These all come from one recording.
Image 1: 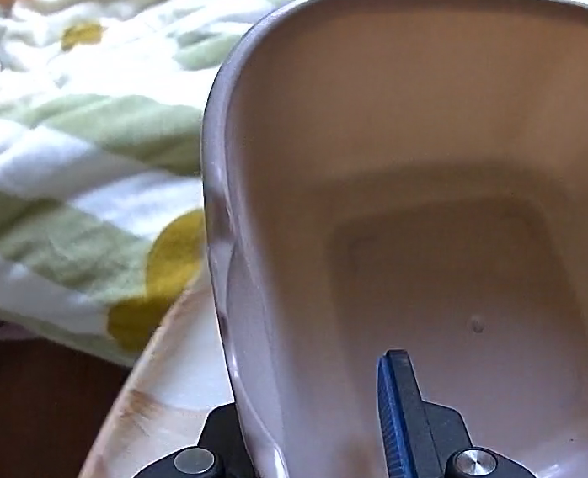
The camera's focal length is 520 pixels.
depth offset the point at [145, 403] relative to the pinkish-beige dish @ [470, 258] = 2.7 cm
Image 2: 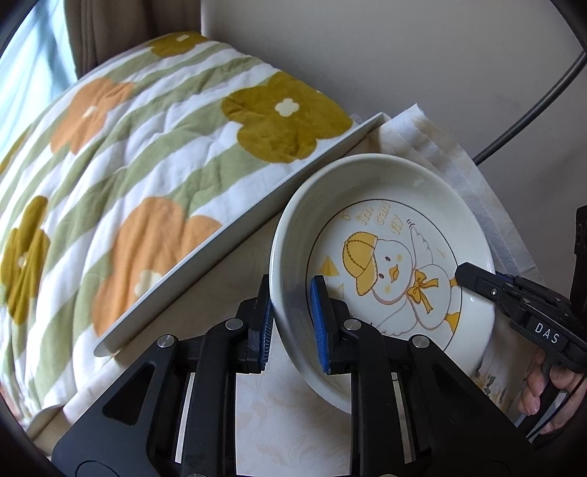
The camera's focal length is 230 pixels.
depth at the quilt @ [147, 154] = 33.6 cm
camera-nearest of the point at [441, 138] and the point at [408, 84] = the point at [441, 138]
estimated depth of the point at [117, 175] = 31.0 cm
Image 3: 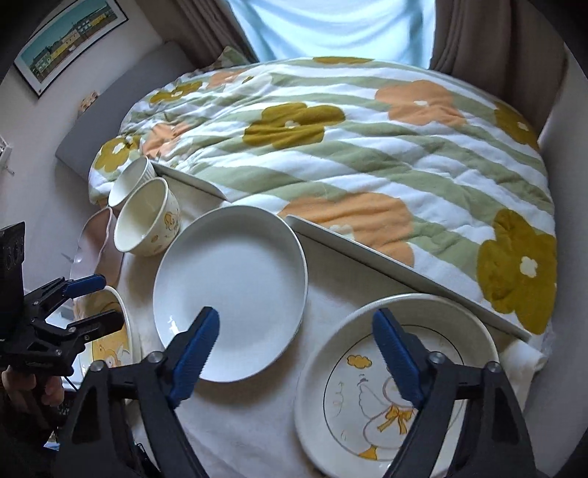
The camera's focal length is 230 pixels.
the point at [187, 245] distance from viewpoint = 24.2 cm
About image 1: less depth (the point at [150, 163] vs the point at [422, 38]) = the point at [422, 38]
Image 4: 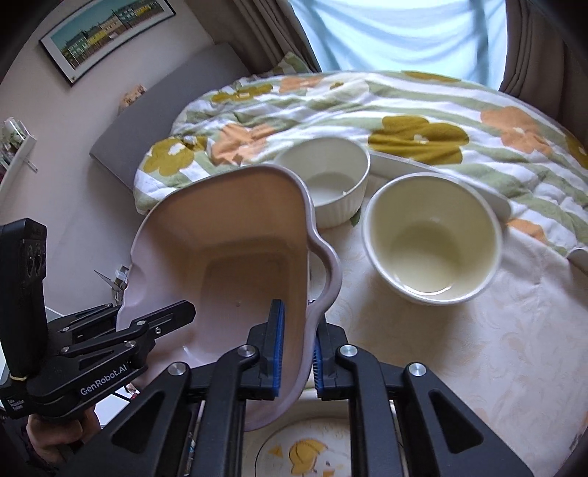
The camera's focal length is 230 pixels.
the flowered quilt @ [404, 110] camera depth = 51.8 cm
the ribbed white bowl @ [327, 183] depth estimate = 25.1 cm
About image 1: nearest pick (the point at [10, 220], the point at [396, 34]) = the point at [396, 34]
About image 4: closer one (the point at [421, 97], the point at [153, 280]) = the point at [153, 280]
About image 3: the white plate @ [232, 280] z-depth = 22.8 cm
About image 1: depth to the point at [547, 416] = 13.6 cm
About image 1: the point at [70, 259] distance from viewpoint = 42.3 cm
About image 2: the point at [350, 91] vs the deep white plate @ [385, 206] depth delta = 38.0 cm
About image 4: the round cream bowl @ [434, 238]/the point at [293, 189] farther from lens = the round cream bowl @ [434, 238]
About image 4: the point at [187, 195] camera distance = 14.2 cm
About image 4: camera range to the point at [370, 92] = 60.6 cm
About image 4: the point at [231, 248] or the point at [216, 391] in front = the point at [216, 391]
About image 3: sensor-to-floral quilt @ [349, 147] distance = 46.7 cm
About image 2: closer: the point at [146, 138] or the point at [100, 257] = the point at [100, 257]
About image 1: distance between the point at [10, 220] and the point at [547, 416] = 44.8 cm
